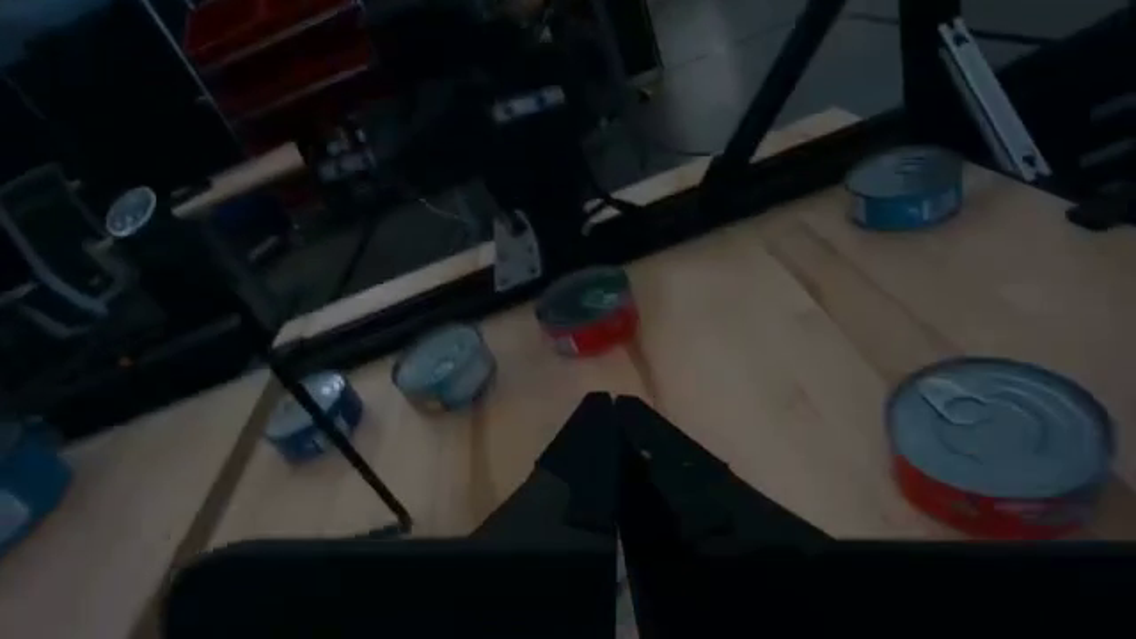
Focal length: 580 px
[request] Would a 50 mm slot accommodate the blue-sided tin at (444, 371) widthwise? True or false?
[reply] false
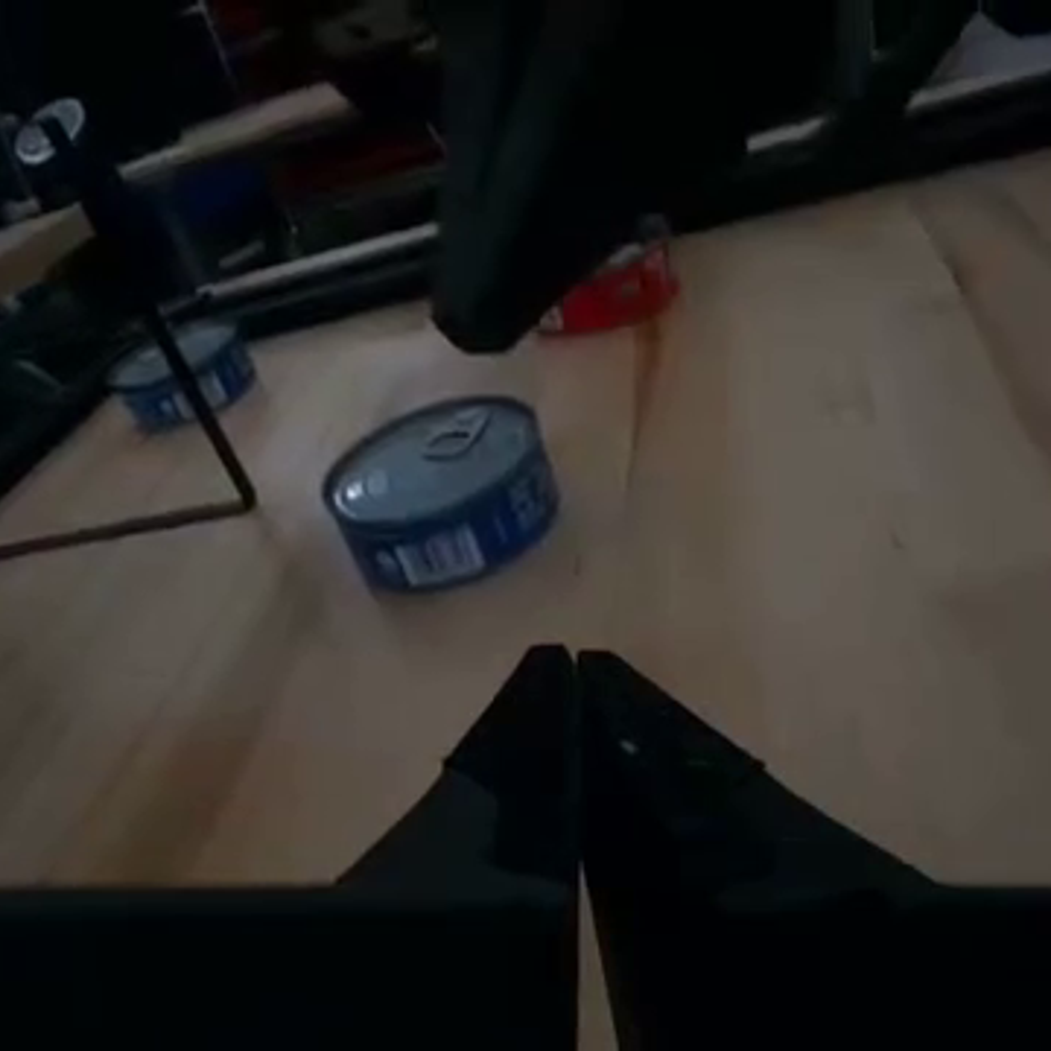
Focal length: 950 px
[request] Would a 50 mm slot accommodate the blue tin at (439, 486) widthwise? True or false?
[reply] false
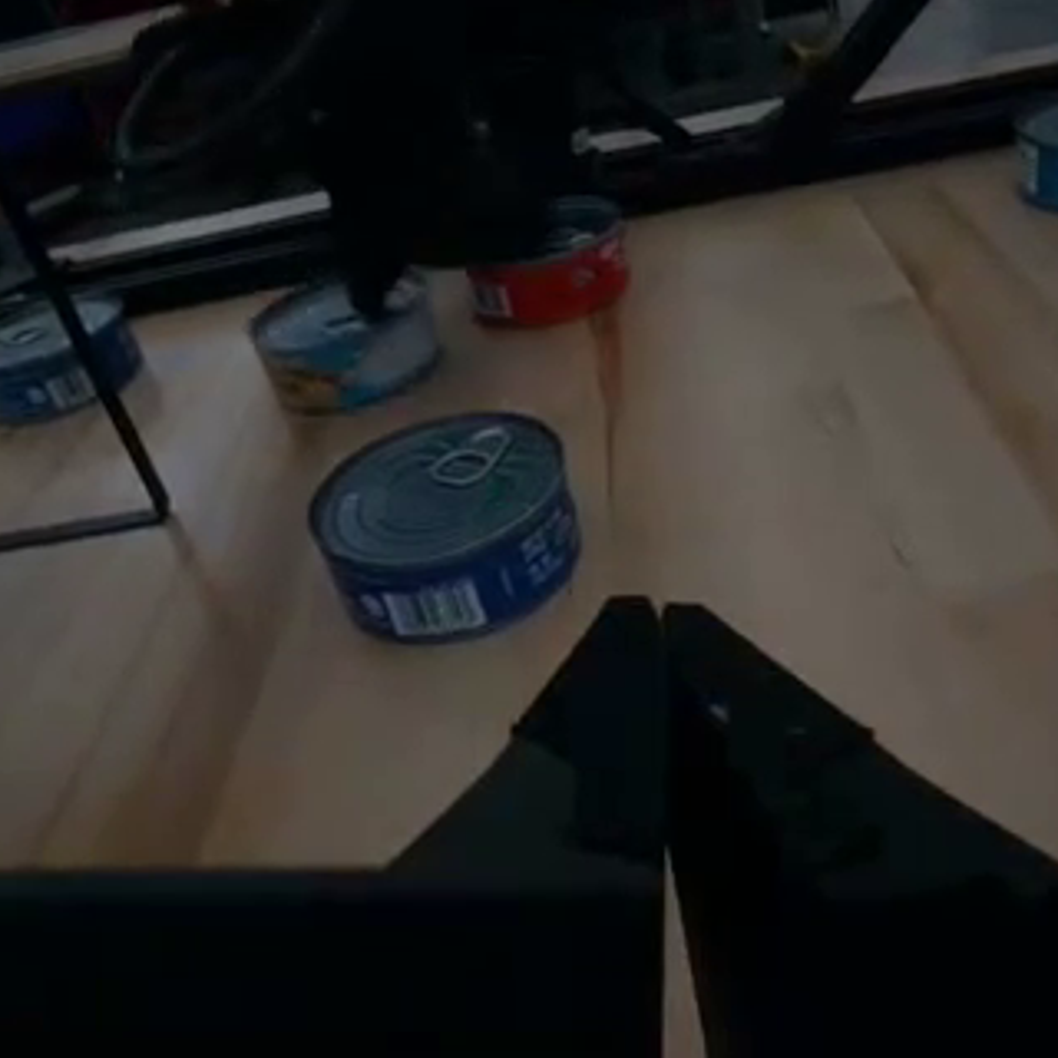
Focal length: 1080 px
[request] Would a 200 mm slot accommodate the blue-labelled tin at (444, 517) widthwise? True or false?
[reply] true
